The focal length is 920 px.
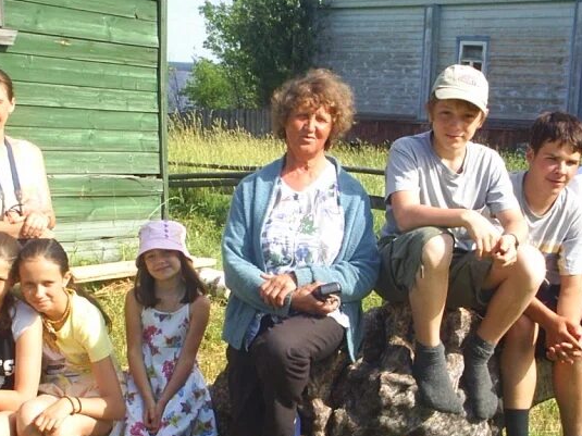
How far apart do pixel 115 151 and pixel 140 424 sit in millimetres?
4792

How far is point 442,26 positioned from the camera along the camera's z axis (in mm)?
20862

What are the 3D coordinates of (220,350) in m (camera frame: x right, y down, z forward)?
(-0.46, 0.86, 5.88)

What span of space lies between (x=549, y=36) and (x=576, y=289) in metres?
16.9

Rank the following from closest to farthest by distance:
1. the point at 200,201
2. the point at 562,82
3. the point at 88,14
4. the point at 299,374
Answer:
the point at 299,374 < the point at 88,14 < the point at 200,201 < the point at 562,82

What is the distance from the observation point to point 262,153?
15205 millimetres

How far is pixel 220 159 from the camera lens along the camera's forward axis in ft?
46.8

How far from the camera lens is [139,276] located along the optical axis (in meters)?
3.52

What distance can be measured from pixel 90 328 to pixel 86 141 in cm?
451

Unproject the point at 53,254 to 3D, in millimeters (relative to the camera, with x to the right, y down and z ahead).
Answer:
(-862, 135, 3330)

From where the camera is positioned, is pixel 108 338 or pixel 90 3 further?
pixel 90 3

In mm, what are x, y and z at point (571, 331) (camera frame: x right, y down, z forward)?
(1009, 408, 3313)

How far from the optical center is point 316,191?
3.43 metres

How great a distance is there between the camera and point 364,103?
73.2 ft

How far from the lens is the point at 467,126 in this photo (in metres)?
3.37

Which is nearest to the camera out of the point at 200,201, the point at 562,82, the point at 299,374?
the point at 299,374

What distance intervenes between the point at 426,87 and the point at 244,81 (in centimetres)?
684

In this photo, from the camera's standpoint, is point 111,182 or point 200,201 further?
point 200,201

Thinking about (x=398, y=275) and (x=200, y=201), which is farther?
(x=200, y=201)

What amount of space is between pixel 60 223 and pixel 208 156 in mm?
7088

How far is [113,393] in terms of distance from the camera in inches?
135

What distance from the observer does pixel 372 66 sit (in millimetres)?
22089

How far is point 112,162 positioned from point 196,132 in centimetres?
945
